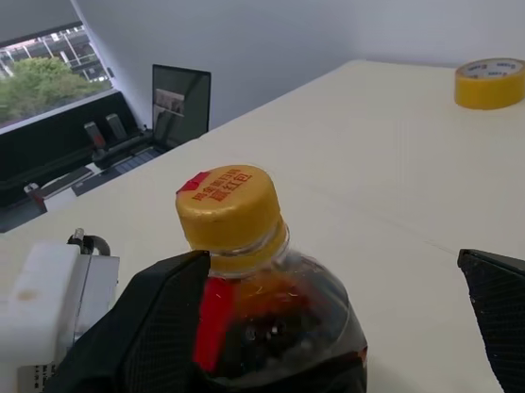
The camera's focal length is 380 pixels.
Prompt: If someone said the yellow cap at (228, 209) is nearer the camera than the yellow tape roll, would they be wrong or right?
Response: Right.

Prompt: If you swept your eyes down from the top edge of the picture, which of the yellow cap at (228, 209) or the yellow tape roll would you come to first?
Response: The yellow tape roll.

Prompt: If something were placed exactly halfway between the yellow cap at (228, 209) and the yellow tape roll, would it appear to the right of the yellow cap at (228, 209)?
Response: Yes.

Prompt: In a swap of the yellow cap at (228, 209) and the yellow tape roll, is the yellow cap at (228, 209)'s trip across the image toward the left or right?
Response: Right.

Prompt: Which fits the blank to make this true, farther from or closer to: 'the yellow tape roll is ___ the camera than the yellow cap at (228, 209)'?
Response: Farther from.

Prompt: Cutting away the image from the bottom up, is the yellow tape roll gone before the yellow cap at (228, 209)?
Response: No.

